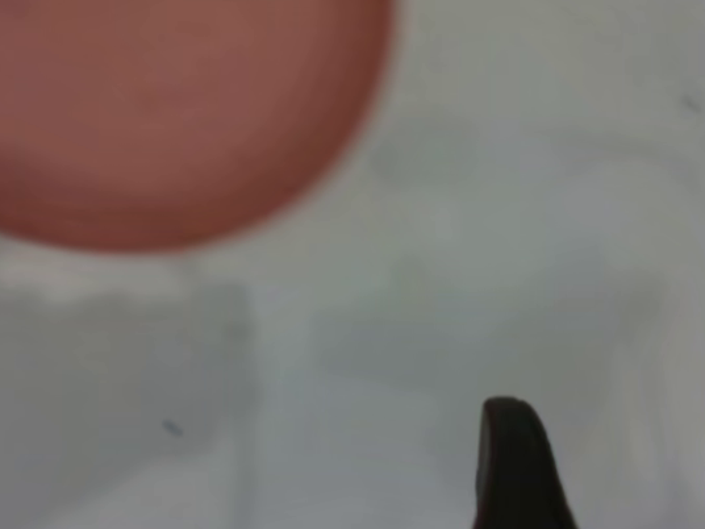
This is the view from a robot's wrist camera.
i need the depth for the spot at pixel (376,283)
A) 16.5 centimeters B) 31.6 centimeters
B
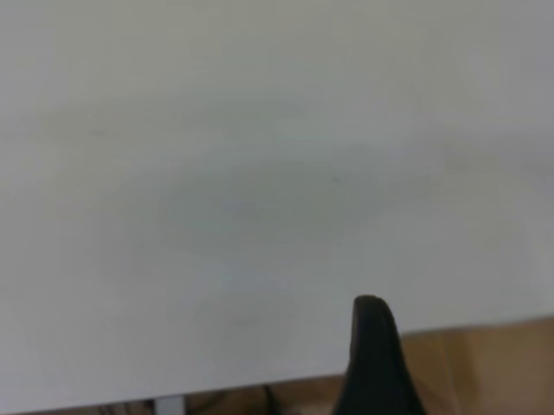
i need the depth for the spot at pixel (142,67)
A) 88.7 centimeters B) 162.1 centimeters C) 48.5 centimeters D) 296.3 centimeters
C
